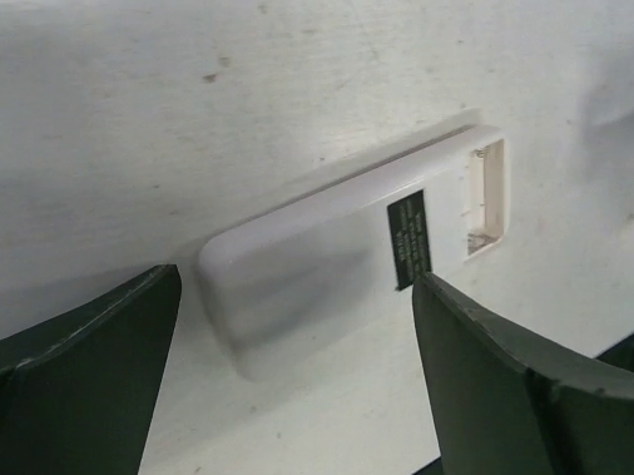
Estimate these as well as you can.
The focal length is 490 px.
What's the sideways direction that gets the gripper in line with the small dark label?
right
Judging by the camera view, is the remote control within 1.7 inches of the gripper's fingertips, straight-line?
yes
